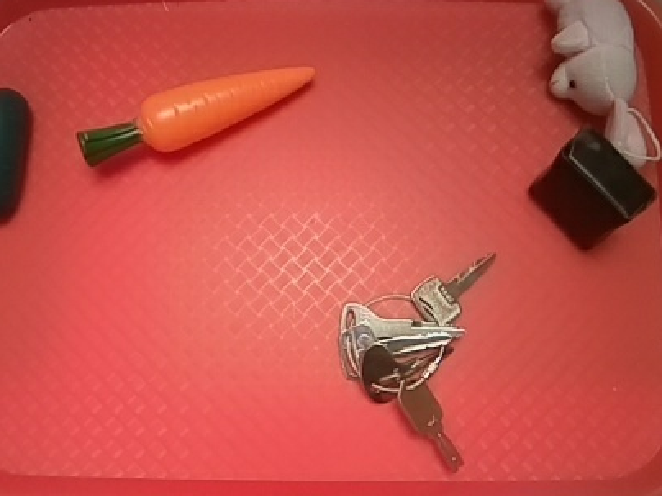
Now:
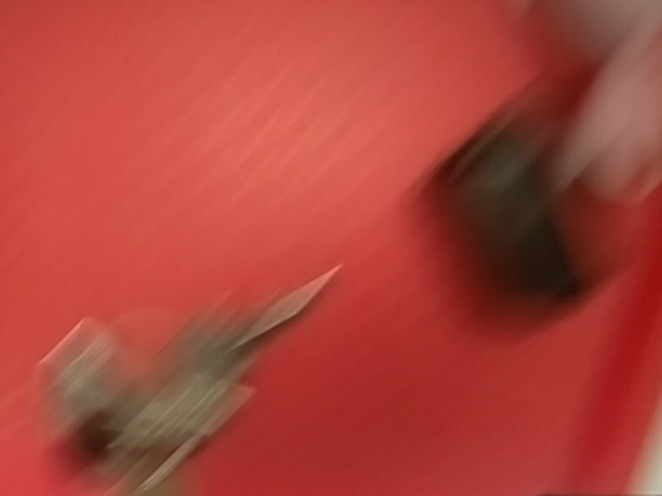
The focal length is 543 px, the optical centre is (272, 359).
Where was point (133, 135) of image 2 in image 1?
[381, 192]
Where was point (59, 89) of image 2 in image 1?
[335, 173]
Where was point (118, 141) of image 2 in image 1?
[373, 197]
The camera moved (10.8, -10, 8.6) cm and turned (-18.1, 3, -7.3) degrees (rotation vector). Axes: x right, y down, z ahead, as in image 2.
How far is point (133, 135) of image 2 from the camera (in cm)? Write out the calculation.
Match in image 1: (381, 192)
Lens distortion: small
With the camera's turn undone = (381, 192) rotated by (18.1, -3, 7.3) degrees = (402, -3)
Disparity in x = 402 - 133 = 269 px
Pixels from centre = 402 - 272 = 130 px
Depth = (focal length · move right - pixels from centre · move ahead) / disparity = (543 · 10.8 - 130 · 8.6) / 269 = (5864.4 - 1118) / 269 = 4746.4 / 269 = 17.6 cm
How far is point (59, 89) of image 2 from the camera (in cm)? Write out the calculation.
Match in image 1: (335, 173)
Lens distortion: too large to triangulate
Estimated depth ≈ 17.0 cm
